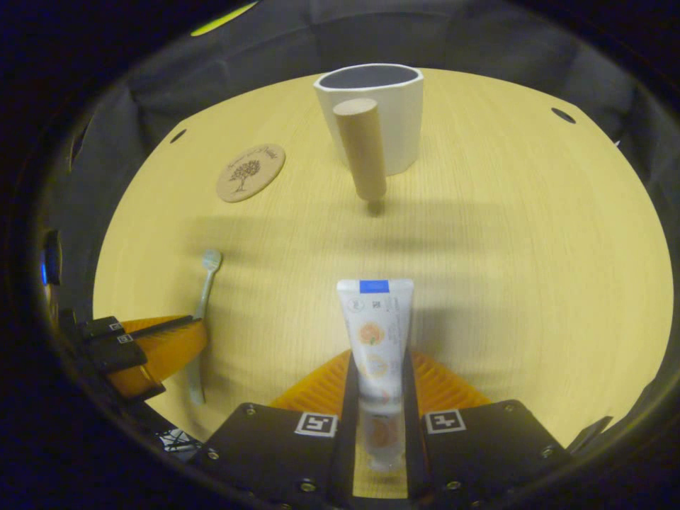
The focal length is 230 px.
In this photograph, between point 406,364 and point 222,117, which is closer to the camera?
point 406,364

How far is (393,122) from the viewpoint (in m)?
0.128

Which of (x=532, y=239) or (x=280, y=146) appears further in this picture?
(x=280, y=146)

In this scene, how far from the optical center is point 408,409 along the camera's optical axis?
7.4cm

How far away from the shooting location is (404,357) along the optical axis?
0.125 meters

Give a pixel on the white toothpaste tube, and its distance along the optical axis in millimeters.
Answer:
[376, 333], 117 millimeters

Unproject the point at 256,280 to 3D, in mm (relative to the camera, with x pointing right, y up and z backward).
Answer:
(-71, -24, -181)

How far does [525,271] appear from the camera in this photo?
5.01 inches

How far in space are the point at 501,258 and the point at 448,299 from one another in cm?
5.5

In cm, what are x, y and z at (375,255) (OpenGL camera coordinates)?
(2.6, 0.0, -16.3)

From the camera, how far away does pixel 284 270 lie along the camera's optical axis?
177mm

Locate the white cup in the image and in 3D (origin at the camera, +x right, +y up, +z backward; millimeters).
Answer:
(385, 113), at (24, 104, -119)

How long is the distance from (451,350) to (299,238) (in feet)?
0.490

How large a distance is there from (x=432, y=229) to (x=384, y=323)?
0.088 metres

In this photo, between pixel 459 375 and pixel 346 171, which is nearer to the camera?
pixel 459 375

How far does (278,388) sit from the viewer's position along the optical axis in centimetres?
14.6

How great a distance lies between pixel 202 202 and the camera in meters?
0.237

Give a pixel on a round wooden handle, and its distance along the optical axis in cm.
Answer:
(360,149), 10.8 cm

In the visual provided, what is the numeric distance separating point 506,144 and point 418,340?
241 millimetres

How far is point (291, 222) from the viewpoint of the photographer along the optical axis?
0.629 ft
